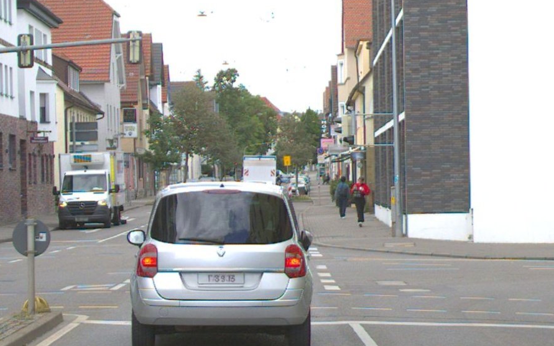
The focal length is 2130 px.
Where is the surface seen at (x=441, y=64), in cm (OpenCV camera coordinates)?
(452, -296, 5865)

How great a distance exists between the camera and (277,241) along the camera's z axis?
18.7 m

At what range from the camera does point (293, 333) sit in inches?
757

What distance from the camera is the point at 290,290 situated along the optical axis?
1864 centimetres

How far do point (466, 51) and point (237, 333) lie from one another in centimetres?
4002

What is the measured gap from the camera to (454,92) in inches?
2311

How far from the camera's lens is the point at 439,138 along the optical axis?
58665mm

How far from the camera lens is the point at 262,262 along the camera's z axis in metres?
18.7

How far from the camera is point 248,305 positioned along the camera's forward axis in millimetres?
18559

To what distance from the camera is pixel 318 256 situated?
18888 mm

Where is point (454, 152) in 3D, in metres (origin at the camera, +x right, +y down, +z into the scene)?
(4.90, -0.55, 58.66)

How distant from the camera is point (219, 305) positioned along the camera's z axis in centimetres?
1855

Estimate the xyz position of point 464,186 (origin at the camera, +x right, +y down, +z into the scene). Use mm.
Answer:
(5179, 366, 58638)
